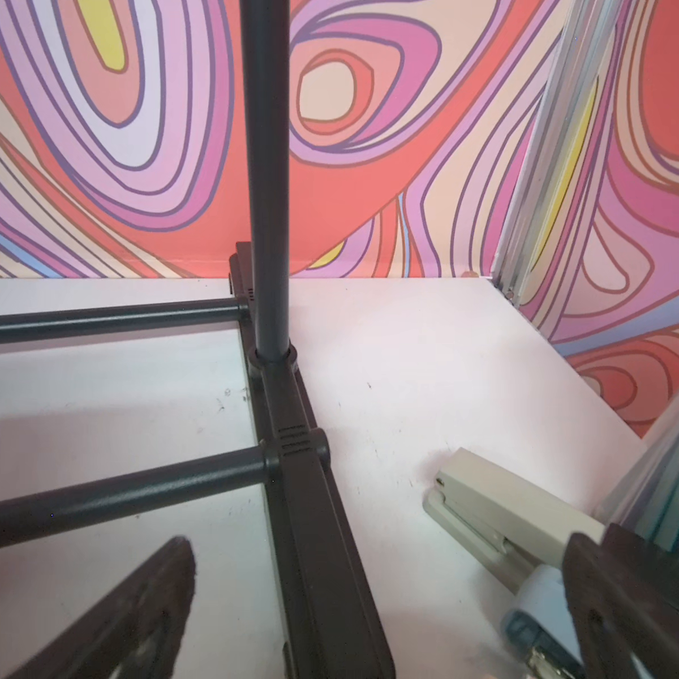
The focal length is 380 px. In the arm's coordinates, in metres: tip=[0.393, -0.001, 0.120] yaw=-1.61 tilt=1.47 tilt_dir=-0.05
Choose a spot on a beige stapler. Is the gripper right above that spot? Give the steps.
Beige stapler: pixel (502, 505)
Where the gripper would land: below the image
Error right in the image ≈ 0.068 m
Error up in the image ≈ 0.067 m
Image right, in the arm's axes = (cos(yaw), sin(yaw)) = (cos(-1.61), sin(-1.61)) = (-0.039, -0.999)
Image up, in the arm's axes = (-sin(yaw), cos(yaw)) = (0.999, -0.039)
Move = error right × image right + error up × image up = 0.068 × (-0.039, -0.999) + 0.067 × (0.999, -0.039) = (0.064, -0.071) m
Target = tip + move = (0.393, -0.001) + (0.064, -0.071) = (0.457, -0.072) m
Length of the move = √(0.064² + (-0.071)²) = 0.096 m
Lined up (within 0.02 m)? 0.096 ≥ 0.02, so no
